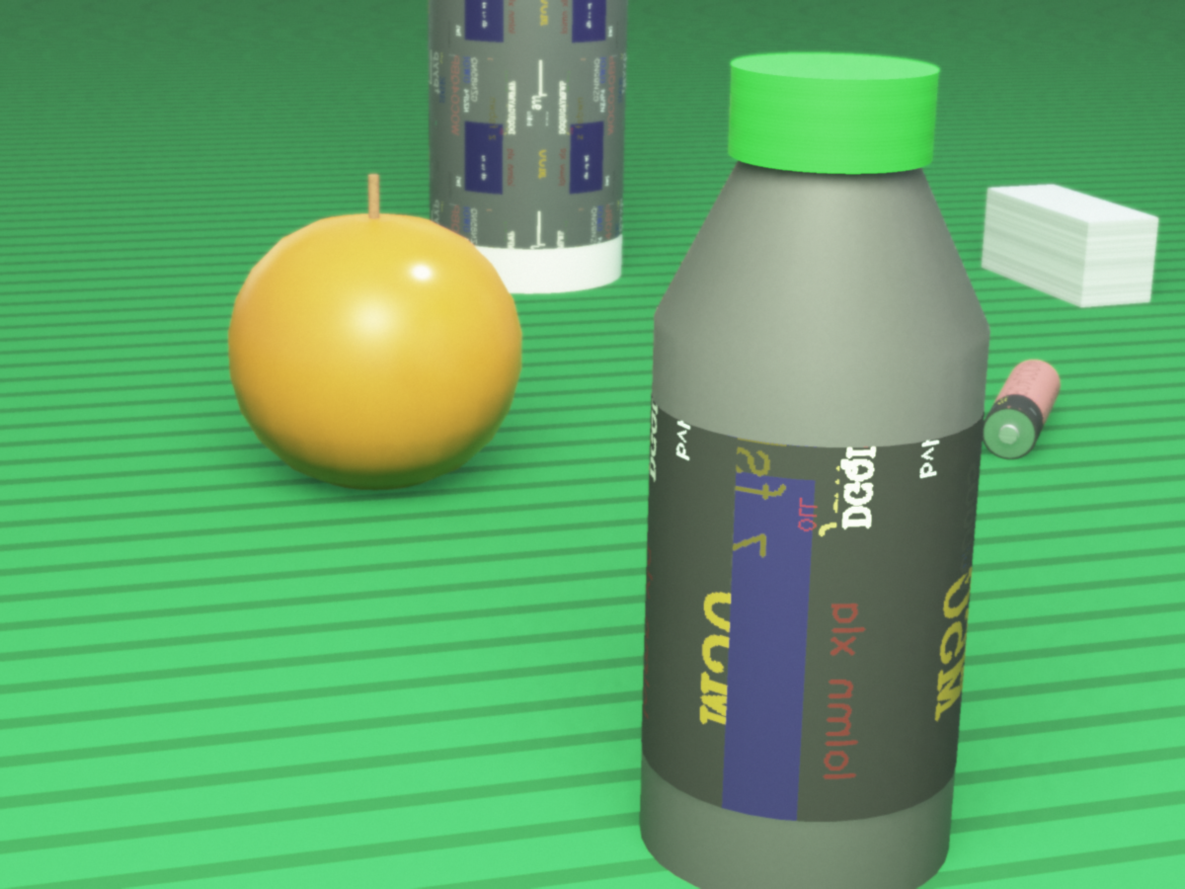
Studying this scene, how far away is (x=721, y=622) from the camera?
0.988 feet

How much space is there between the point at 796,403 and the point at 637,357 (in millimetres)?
331

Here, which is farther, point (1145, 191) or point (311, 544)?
point (1145, 191)

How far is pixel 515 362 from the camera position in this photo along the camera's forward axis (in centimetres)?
48.5

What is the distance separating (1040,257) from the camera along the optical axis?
0.71m

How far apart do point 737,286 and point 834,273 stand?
1.4 cm

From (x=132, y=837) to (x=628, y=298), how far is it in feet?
1.27

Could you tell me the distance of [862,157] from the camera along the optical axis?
11.27 inches

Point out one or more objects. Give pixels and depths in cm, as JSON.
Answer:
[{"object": "block", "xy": [1069, 245], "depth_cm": 69.2}]

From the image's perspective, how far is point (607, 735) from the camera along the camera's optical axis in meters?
0.37

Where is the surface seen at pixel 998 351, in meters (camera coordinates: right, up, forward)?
(0.126, 0.029, 0.632)

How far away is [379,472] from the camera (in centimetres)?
47.4

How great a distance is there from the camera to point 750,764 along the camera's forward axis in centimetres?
30.5

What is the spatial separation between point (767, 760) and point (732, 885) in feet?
0.07

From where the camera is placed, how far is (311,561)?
44.7 centimetres

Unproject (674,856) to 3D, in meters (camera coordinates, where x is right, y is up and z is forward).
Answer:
(0.013, -0.064, 0.319)

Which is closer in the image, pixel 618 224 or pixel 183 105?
pixel 618 224

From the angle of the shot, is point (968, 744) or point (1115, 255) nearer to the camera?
point (968, 744)
